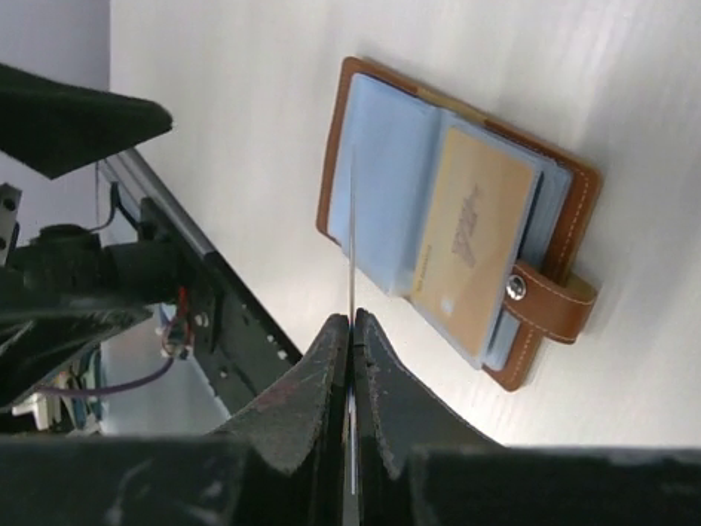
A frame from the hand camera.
(1) does the spot at pixel [268, 165] sit closer to the lens than the spot at pixel [144, 21] does
Format: JSON
Solution: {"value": true}
(2) Compute the depth of the spot at pixel [241, 305] in camera coordinates. (Unit: cm) Format: JSON
Solution: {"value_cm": 47.2}
(3) Tell me if the spot at pixel [464, 147] is farther away than the spot at pixel [400, 369]. Format: JSON
Solution: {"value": true}
(4) Does the spot at pixel [302, 63] or the spot at pixel [467, 232] sit farther from the camera? Format: JSON
Solution: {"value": "spot at pixel [302, 63]"}
(5) What's the length of the vector from the spot at pixel [144, 21] to the spot at pixel [241, 305]? (Unit: cm) Format: JSON
Solution: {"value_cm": 31.0}
(6) The spot at pixel [268, 165] from the spot at pixel [464, 147], distance? (Unit: cm) Format: JSON
Solution: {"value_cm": 19.6}
(7) Please estimate how far the spot at pixel [302, 63] lies from the spot at pixel [467, 232]. (Unit: cm) Format: JSON
Solution: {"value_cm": 17.1}
